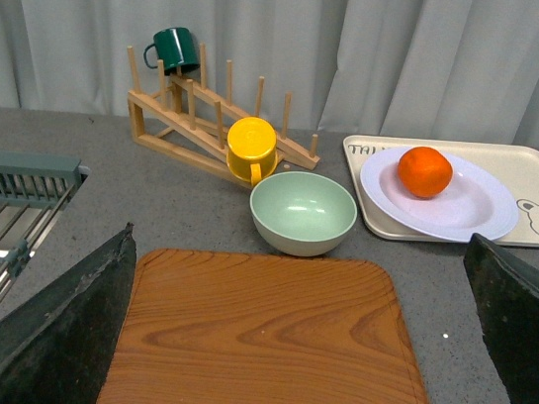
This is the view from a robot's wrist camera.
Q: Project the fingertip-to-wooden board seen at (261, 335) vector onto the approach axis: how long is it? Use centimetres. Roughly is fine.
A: 18 centimeters
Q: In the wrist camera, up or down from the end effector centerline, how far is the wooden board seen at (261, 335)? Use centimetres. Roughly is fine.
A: 27 centimeters down
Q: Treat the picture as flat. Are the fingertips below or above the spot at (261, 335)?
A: above
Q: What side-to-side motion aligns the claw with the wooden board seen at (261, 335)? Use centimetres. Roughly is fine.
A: 1 centimeter left
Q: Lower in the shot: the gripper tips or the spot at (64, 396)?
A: the spot at (64, 396)
